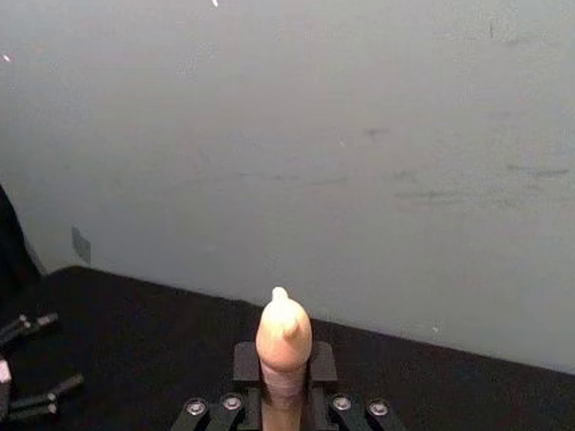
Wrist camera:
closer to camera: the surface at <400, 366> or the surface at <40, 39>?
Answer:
the surface at <400, 366>
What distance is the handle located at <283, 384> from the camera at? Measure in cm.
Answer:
14.9 cm
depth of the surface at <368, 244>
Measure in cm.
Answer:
51.3 cm
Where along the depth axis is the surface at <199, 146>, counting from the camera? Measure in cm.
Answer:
58.3 cm
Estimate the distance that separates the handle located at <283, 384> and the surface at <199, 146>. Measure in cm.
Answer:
46.2 cm
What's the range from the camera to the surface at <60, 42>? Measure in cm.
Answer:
63.4 cm
